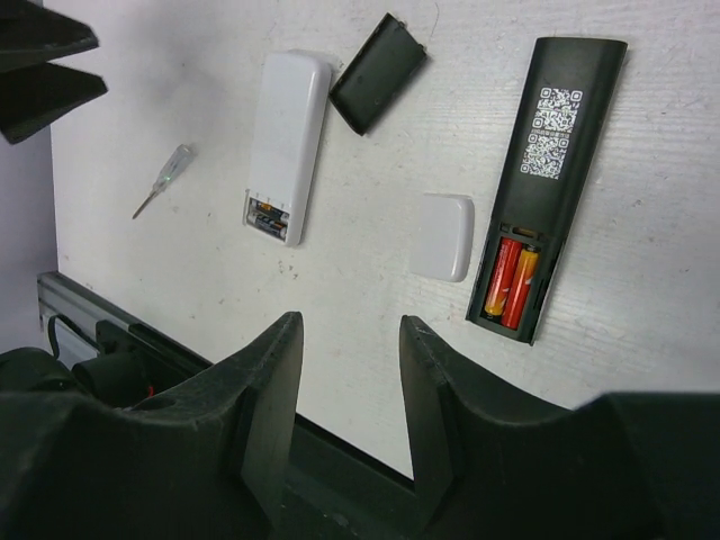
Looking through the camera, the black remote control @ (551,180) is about 21 centimetres away.
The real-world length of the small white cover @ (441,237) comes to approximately 5 centimetres.
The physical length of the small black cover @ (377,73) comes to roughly 6 centimetres.
